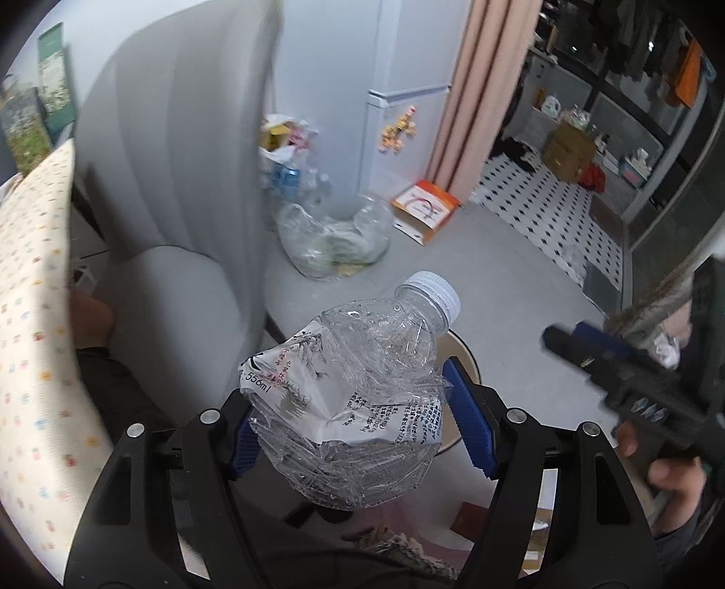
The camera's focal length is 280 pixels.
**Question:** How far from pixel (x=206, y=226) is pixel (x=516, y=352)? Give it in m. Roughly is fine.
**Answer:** Roughly 1.02 metres in a straight line.

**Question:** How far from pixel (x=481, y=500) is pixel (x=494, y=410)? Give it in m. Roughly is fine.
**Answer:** Roughly 0.89 metres in a straight line.

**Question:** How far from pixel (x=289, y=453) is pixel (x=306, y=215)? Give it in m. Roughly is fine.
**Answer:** Roughly 0.77 metres in a straight line.

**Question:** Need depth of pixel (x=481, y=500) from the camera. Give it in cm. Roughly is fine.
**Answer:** Maybe 63 centimetres.

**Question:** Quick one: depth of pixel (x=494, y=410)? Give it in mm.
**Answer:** The depth is 78 millimetres.

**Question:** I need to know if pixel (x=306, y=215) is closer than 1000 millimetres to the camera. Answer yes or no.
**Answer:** yes

